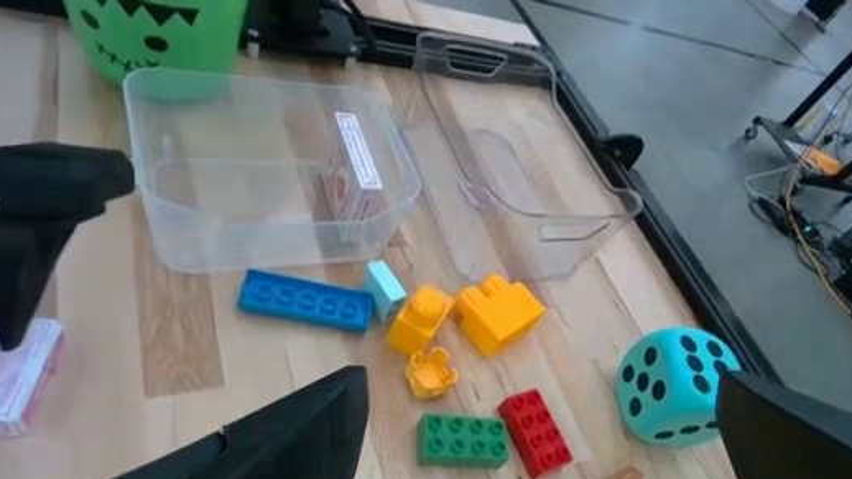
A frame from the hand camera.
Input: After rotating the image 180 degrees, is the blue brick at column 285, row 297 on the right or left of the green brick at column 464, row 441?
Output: right
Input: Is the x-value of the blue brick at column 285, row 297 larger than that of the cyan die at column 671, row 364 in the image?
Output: no
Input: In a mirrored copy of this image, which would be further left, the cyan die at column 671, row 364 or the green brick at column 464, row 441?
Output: the cyan die
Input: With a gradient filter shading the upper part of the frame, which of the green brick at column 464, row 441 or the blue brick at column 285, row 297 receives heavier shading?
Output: the blue brick
